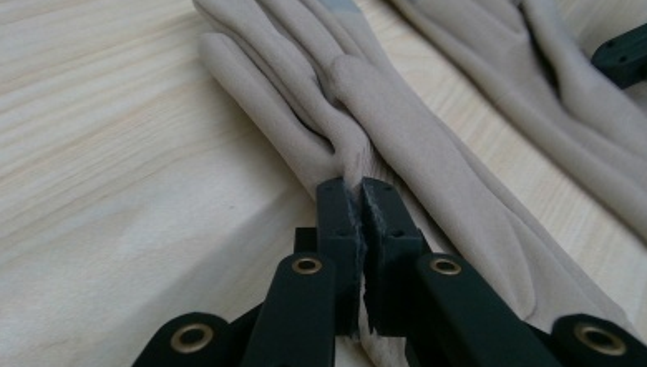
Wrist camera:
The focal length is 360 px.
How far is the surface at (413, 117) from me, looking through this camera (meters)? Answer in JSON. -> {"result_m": 0.127}
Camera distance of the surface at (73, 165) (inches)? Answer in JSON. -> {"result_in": 4.4}
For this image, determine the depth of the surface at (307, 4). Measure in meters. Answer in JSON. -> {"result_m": 0.158}
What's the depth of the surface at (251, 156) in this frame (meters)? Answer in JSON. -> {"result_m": 0.127}
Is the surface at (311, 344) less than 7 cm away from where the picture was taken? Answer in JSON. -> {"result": true}
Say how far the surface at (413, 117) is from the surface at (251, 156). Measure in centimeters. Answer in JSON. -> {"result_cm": 5.9}
